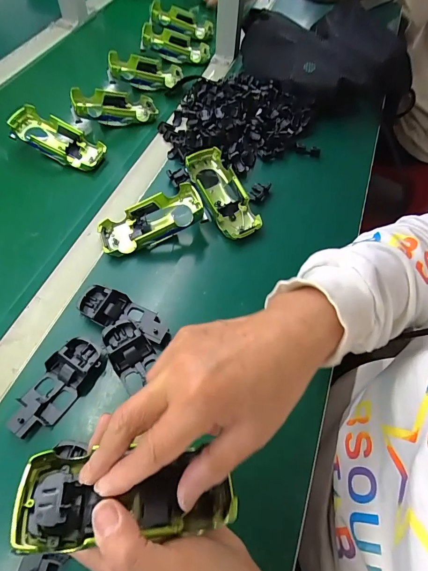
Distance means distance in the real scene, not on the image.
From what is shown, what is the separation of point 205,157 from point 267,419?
14.75 inches

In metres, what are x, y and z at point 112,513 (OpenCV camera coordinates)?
(-0.057, 0.128, 0.193)

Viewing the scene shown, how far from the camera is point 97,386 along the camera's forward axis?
34.6cm

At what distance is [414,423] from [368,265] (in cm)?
11.8

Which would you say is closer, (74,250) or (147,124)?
(74,250)

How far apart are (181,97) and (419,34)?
59.3 cm

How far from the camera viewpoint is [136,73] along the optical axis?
60.4 centimetres

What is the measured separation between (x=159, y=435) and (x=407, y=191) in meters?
1.409

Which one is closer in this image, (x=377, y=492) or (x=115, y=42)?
(x=377, y=492)

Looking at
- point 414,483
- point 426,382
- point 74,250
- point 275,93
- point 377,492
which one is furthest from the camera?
point 275,93

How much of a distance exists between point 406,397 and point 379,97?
58.3cm

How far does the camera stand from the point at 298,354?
21.2 cm

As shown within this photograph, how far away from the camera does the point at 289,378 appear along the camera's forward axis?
207mm

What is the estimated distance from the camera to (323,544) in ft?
1.077

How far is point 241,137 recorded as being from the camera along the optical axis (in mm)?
524

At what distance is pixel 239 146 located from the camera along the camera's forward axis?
512mm

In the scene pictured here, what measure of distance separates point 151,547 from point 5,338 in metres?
0.273

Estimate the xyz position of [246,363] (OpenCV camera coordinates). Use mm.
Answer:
(19, 45, 199)

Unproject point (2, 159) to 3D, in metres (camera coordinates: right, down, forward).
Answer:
(-0.338, -0.201, 0.547)

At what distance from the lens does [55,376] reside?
345 mm

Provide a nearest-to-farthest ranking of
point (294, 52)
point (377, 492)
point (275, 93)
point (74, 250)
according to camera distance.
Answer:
point (377, 492), point (74, 250), point (275, 93), point (294, 52)

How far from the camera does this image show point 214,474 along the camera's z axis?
0.203 metres

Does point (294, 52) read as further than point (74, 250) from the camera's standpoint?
Yes
